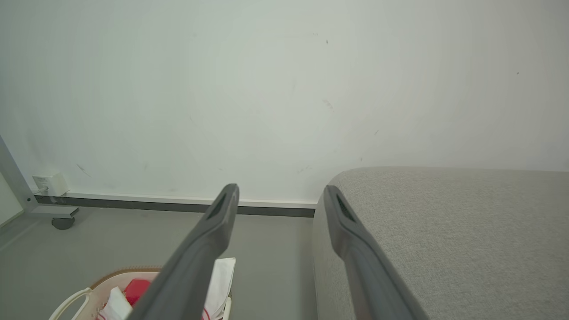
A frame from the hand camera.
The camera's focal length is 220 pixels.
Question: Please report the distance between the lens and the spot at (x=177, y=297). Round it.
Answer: About 6 centimeters from the camera.

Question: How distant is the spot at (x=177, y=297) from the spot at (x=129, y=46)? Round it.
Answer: roughly 79 centimeters

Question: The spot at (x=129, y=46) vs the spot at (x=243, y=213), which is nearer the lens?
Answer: The spot at (x=129, y=46) sits closer.

